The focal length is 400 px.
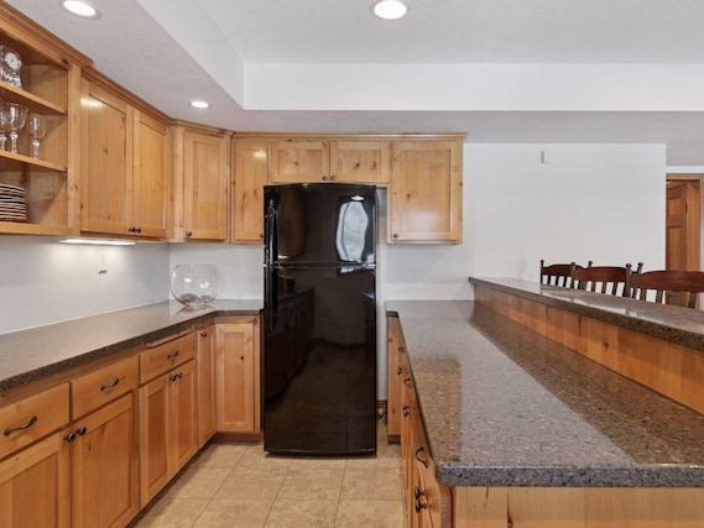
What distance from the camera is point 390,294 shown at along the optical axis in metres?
3.19

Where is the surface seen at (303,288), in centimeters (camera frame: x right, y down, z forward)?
(-29, 15, 248)

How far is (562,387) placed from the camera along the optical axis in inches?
40.5

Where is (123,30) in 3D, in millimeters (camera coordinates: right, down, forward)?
(-917, -939, 1653)

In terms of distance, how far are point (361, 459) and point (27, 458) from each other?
1731 mm

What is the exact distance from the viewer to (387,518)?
194 cm

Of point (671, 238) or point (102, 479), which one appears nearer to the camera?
point (102, 479)

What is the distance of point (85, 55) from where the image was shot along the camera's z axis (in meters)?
1.84

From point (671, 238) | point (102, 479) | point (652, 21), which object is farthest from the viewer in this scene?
point (671, 238)

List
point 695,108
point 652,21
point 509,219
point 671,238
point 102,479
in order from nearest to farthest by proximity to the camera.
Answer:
point 102,479
point 652,21
point 695,108
point 509,219
point 671,238

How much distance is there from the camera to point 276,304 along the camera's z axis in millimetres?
2501

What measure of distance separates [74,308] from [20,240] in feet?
1.56

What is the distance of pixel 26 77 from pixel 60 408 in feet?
4.70

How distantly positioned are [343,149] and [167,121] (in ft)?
3.76

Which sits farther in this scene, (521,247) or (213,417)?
(521,247)

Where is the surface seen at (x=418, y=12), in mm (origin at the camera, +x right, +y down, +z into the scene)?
(323, -1205, 1923)

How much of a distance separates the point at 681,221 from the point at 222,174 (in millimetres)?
4474

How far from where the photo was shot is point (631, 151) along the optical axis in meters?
3.12

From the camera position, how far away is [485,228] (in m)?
3.20

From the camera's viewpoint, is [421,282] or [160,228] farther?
[421,282]

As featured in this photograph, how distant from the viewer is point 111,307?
8.33ft

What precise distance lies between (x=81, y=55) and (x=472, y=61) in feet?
6.63

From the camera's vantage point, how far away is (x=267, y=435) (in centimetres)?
255
